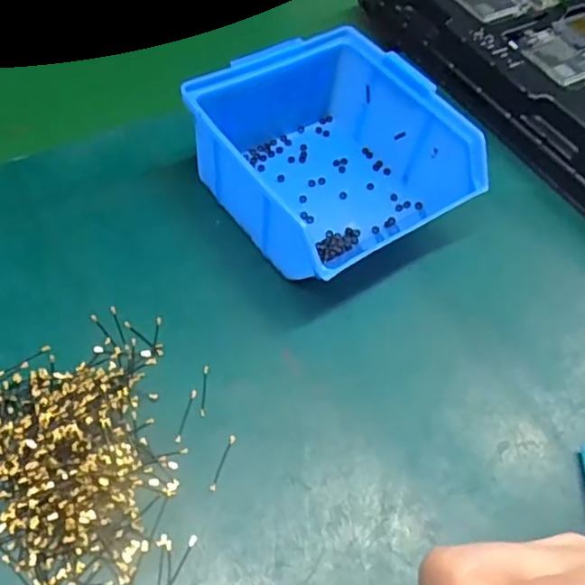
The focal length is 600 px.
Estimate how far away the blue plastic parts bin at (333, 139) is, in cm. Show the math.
Endpoints: (220, 206), (434, 85)
Actual size ≈ 14.4 cm
Apparent size = √((434 - 220)² + (206 - 85)²) = 246 px
Depth = focal length · actual size / apparent size = 600 · 14.4 / 246 = 35.1 cm
